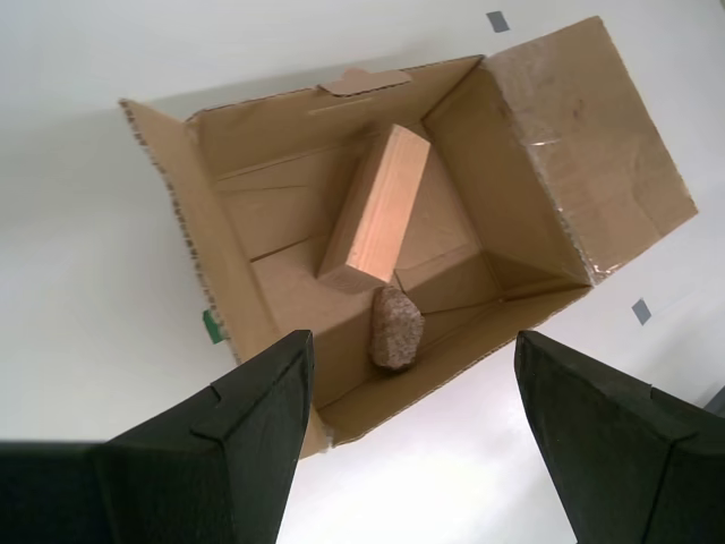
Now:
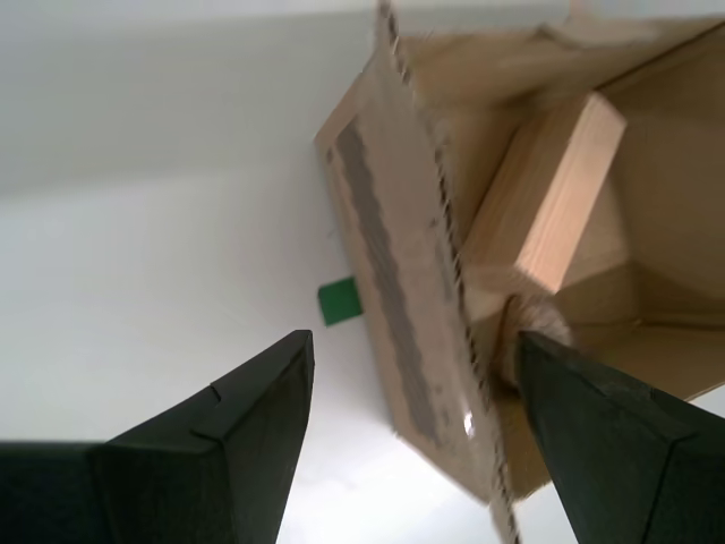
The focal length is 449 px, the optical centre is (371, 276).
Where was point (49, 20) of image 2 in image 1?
out of view
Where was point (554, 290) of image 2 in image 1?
[386, 281]
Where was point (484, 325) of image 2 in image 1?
[355, 321]
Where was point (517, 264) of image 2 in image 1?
[347, 264]
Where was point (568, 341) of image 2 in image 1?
[420, 322]
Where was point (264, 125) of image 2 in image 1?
[140, 187]
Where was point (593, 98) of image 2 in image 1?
[396, 126]
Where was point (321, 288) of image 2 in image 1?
[204, 313]
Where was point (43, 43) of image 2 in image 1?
out of view
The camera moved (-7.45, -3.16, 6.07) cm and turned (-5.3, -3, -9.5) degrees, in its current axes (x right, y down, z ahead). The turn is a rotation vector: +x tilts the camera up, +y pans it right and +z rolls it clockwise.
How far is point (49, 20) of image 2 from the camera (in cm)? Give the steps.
Match in image 1: out of view, so can't triangulate
Estimated depth ~ 23.2 cm
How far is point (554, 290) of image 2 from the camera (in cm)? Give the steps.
Match in image 1: (386, 281)
Lens distortion: small
Without the rotation = (386, 281) rotated by (5.3, 3, 9.5) degrees = (412, 244)
Shift in x = 412 - 554 = -142 px
Pixels from centre = 412 - 371 = 41 px
Depth = (focal length * move right - pixels from centre * move ahead) / shift = (449 * (-7.45) - 41 * 6.07) / (-142) = (-3345.05 - 248.87) / (-142) = -3593.92 / (-142) = 25.3 cm
